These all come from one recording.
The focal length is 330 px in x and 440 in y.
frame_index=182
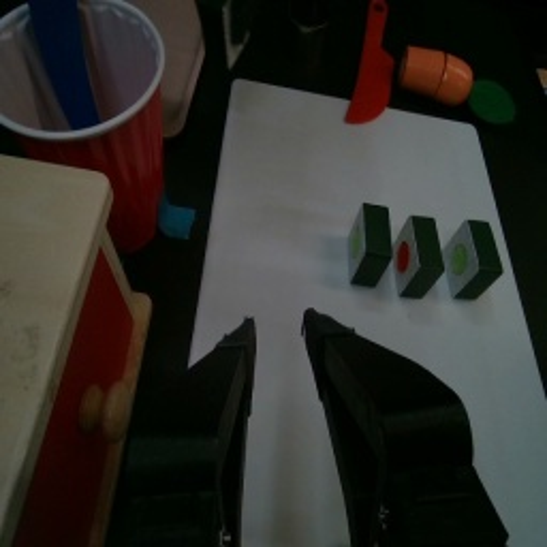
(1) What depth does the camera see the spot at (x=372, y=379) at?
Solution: 85mm
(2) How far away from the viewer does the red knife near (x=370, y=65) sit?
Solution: 359mm
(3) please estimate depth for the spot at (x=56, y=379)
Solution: 124mm
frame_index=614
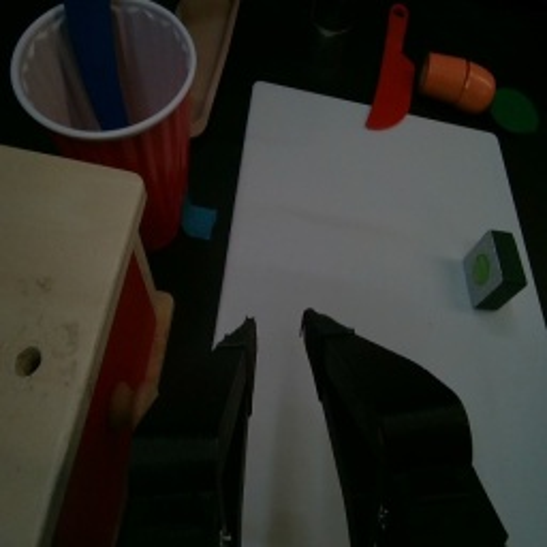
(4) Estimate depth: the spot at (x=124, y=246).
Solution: 142mm
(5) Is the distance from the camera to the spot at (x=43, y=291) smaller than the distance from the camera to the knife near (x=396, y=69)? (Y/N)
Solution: Y
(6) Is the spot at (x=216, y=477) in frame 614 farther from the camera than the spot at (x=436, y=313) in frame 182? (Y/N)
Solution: N
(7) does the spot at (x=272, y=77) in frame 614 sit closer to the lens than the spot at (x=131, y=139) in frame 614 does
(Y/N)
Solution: N
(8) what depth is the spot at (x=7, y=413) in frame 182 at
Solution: 113mm
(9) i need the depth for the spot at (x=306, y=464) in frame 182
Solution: 207mm
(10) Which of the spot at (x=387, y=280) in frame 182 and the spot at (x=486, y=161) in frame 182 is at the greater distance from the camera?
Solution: The spot at (x=486, y=161) in frame 182
